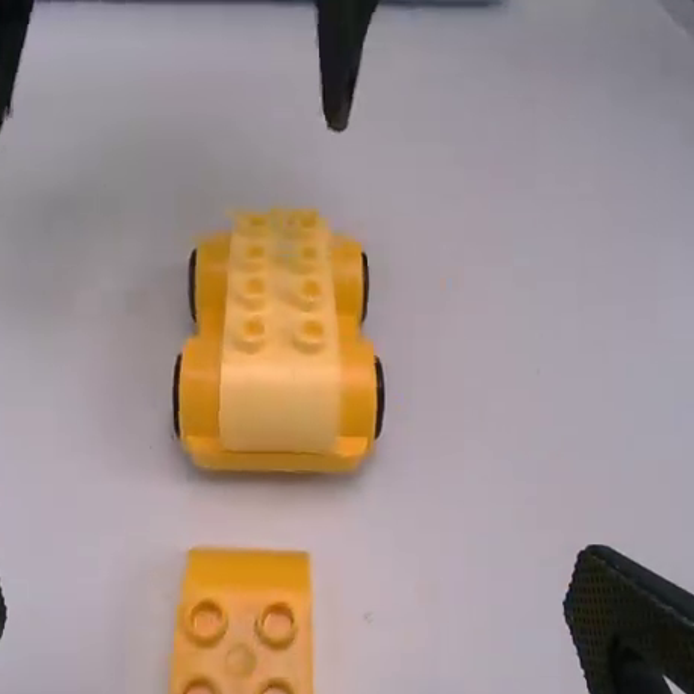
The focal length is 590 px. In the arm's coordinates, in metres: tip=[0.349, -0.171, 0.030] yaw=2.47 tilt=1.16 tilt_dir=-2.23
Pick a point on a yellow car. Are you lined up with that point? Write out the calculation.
Yellow car: at (280, 356)
Spot straight below the gripper: (291, 659)
Error right in the image ≈ -0.001 m
Error up in the image ≈ 0.069 m
Image right, in the arm's axes = (cos(yaw), sin(yaw)) = (cos(2.47), sin(2.47)) = (-0.783, 0.622)
Image up, in the arm's axes = (-sin(yaw), cos(yaw)) = (-0.622, -0.783)
Move = error right · image right + error up · image up = -0.001 · (-0.783, 0.622) + 0.069 · (-0.622, -0.783) = (-0.042, -0.055) m
Goal = tip + move = (0.349, -0.171) + (-0.042, -0.055) = (0.307, -0.226) m
Length of the move = √((-0.042)² + (-0.055)²) = 0.069 m
Lined up (within 0.02 m)? 0.069 ≥ 0.02, so no
